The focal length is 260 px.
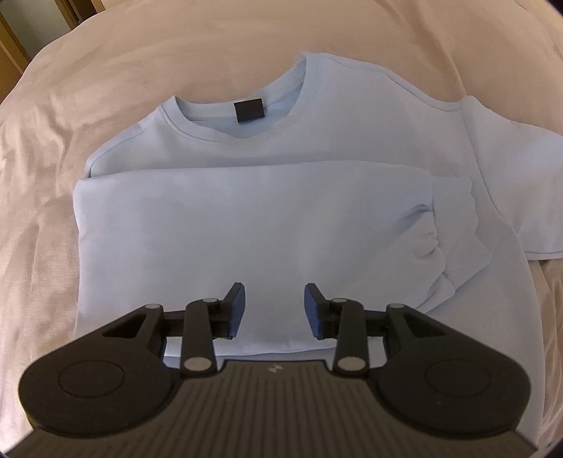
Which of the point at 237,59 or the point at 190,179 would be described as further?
the point at 237,59

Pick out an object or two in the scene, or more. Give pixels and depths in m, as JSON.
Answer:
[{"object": "pale cream sheet", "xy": [63, 147], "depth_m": 0.276}, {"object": "light blue sweatshirt", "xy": [217, 225], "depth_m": 0.200}, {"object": "small dark label", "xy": [249, 110], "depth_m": 0.260}]

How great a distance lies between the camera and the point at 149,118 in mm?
260

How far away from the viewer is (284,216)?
0.646 feet

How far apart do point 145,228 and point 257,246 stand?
101 mm

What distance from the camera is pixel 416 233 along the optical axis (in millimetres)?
182

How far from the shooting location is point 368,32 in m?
0.34

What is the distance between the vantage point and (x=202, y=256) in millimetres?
192

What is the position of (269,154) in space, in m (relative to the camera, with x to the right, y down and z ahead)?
(-0.005, -0.062, 0.227)

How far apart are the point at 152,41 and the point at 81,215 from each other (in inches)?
13.57

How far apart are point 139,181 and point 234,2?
0.45 m

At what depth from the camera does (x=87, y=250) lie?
21.0 cm

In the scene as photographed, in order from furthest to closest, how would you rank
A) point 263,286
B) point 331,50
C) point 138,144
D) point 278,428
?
point 331,50 → point 138,144 → point 263,286 → point 278,428

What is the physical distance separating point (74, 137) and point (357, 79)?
387 millimetres

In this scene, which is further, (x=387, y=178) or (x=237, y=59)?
(x=237, y=59)

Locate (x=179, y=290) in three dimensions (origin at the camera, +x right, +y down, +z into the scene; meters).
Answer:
(-0.071, 0.049, 0.180)

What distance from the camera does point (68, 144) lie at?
27.8 centimetres

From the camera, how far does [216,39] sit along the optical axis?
0.33 m
